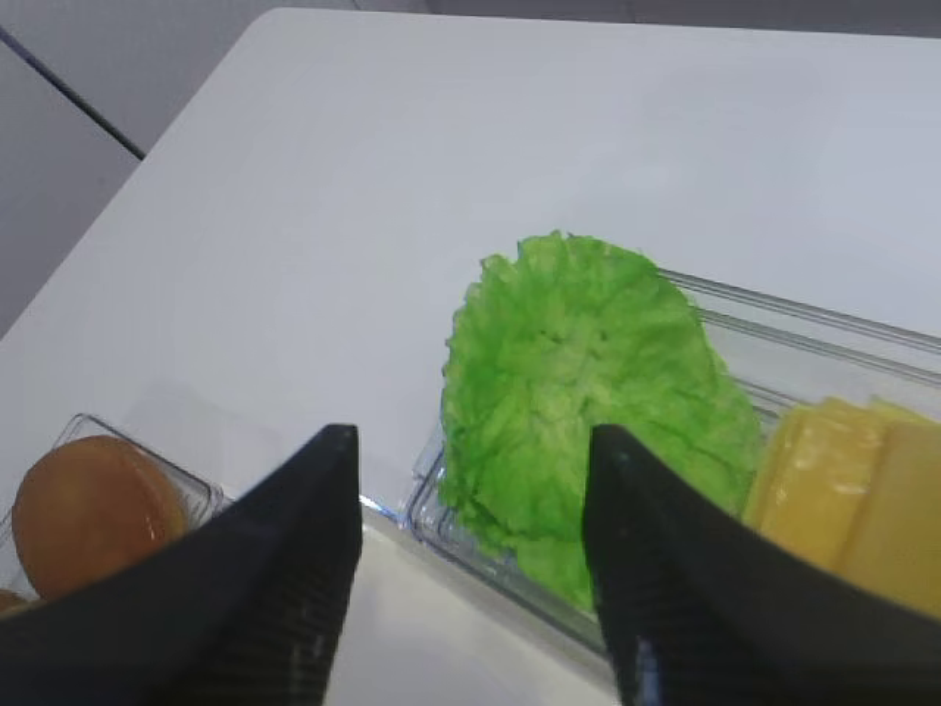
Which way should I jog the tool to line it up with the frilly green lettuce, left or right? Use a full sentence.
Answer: Relative to the end effector, the frilly green lettuce falls on the right.
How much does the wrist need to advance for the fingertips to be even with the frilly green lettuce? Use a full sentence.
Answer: In the pointing direction, the distance still to close between the jaws and the frilly green lettuce is 0.151 metres.
